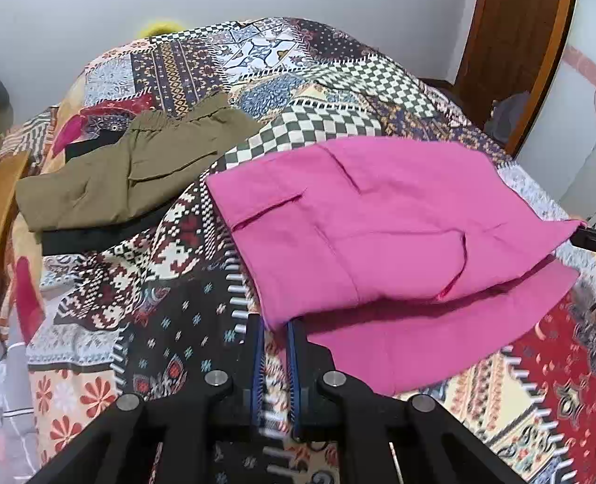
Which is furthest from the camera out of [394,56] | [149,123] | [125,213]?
[394,56]

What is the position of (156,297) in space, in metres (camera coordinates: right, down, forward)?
(-0.107, 0.042, 0.198)

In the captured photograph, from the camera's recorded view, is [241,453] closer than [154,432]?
No

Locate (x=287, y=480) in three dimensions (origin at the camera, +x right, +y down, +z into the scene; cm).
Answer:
(-0.2, 10.4, 9.4)

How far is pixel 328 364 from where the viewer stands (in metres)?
0.090

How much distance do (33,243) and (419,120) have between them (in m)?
0.597

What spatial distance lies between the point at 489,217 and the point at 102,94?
663 millimetres

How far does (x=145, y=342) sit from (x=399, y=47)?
215.8 cm

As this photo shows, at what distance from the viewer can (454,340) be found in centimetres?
13.0

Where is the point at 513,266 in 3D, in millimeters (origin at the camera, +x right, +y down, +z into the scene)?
(154, 16, 162)

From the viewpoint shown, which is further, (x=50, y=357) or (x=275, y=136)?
(x=275, y=136)

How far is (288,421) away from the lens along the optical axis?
0.384 ft

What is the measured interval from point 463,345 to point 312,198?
125 millimetres

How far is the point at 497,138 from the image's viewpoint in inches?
54.18

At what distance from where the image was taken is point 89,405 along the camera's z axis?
16.2 centimetres

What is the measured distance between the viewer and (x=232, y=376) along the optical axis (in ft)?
0.262

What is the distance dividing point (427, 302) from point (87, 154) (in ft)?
1.507

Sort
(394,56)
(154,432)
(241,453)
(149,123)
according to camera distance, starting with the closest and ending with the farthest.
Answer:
(154,432)
(241,453)
(149,123)
(394,56)

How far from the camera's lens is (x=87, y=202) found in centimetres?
27.7

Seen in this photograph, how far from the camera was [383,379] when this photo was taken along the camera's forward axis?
11.6 cm

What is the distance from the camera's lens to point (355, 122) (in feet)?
1.062

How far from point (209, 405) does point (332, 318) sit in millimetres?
81
